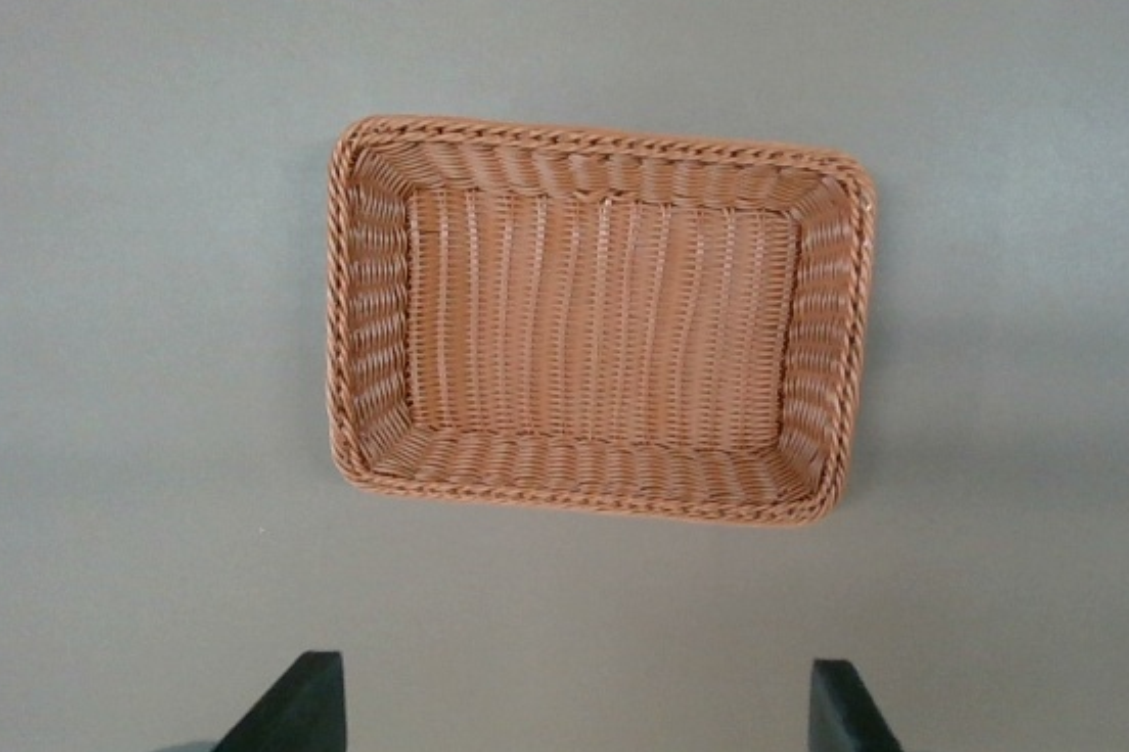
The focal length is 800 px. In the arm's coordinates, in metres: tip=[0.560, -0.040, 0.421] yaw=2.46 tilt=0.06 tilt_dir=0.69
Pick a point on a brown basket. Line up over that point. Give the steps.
Brown basket: pixel (604, 150)
Where the gripper would land: (621, 404)
Offset right in the picture ≈ -0.005 m
Offset up in the picture ≈ 0.170 m
Picture right, in the arm's axes = (cos(yaw), sin(yaw)) = (cos(2.46), sin(2.46)) = (-0.777, 0.630)
Picture up, in the arm's axes = (-sin(yaw), cos(yaw)) = (-0.630, -0.777)
Move = offset right × picture right + offset up × picture up = -0.005 × (-0.777, 0.630) + 0.170 × (-0.630, -0.777) = (-0.103, -0.135) m
Target = tip + move = (0.560, -0.040) + (-0.103, -0.135) = (0.457, -0.175) m
Length of the move = √((-0.103)² + (-0.135)²) = 0.170 m
Already lined up (within 0.02 m)? 0.170 ≥ 0.02, so no
